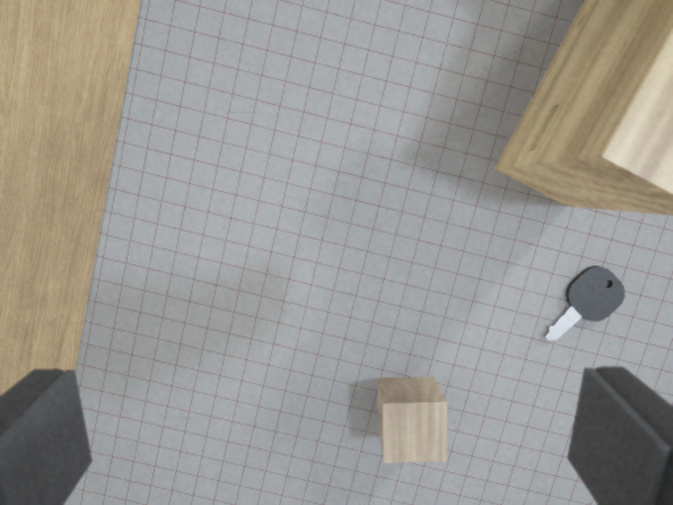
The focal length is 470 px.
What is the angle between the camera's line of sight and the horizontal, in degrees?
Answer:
82
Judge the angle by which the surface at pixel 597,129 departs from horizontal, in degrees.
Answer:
90
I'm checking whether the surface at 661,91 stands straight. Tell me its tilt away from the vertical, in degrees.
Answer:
90
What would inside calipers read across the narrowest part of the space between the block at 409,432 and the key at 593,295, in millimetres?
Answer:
57
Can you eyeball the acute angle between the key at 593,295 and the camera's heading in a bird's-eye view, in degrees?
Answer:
44
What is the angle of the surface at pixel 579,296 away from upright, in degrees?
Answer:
90
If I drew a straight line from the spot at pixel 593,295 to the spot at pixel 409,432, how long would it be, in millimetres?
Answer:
109
